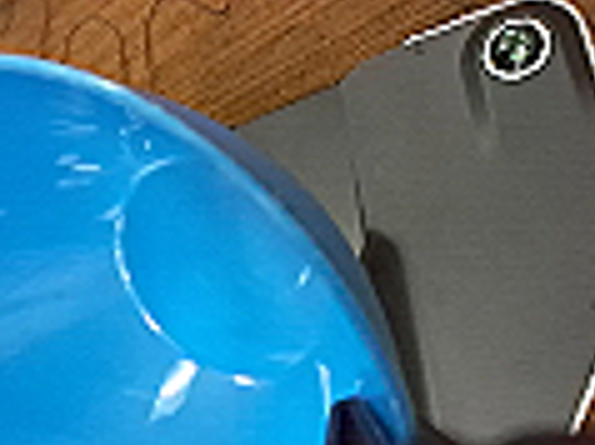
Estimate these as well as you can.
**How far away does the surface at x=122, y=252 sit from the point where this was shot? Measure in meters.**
0.179 meters

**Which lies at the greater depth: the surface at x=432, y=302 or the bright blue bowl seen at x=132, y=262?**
the surface at x=432, y=302

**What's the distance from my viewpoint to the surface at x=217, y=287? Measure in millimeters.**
170 millimeters

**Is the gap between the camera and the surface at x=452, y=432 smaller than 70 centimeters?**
yes

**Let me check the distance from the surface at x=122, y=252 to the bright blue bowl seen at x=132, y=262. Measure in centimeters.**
0.6 centimeters

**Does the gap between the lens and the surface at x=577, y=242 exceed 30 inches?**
no

